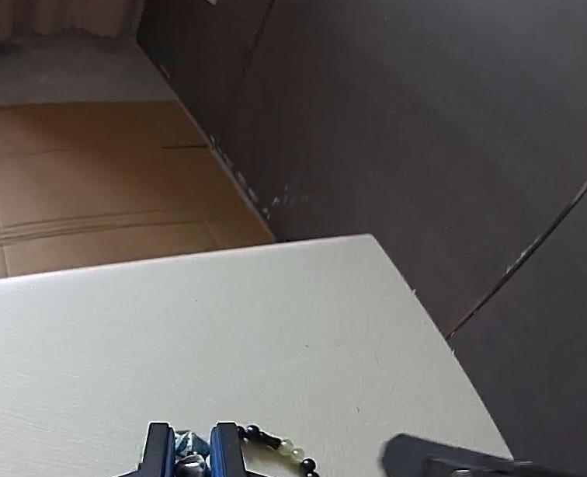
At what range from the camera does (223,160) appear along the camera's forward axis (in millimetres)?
1172

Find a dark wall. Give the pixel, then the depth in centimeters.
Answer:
(496, 46), 60.0 centimeters

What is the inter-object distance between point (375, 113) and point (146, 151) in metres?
0.57

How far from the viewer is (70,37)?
1.35m

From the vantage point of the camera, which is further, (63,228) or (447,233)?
(63,228)

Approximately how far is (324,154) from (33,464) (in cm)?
79.6

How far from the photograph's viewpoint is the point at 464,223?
26.76 inches

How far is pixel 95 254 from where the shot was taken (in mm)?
807

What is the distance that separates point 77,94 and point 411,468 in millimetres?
1279

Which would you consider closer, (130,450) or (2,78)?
(130,450)

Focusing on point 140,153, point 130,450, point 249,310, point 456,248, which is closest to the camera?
point 130,450

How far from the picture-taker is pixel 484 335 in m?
0.66

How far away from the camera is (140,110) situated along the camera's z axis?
3.974 feet

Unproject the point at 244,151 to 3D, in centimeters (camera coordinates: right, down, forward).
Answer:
(-11.0, -20.3, 110.7)

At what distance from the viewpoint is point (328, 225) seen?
2.989 feet

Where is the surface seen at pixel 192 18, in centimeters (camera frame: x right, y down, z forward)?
(-25.0, -62.6, 122.3)

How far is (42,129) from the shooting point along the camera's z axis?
3.300 ft

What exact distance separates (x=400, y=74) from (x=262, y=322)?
0.60 meters
